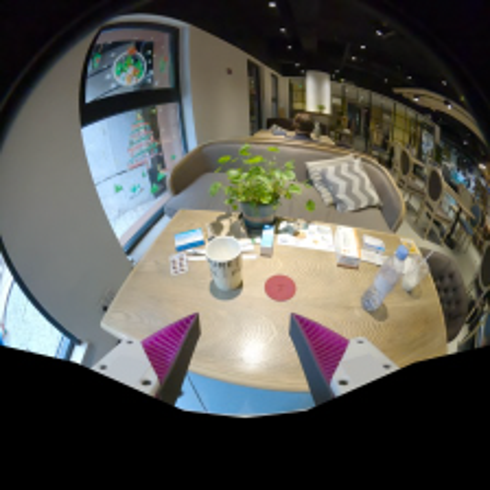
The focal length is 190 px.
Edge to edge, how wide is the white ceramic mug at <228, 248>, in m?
0.078 metres

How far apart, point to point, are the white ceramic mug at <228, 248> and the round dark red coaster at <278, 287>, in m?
0.178 metres

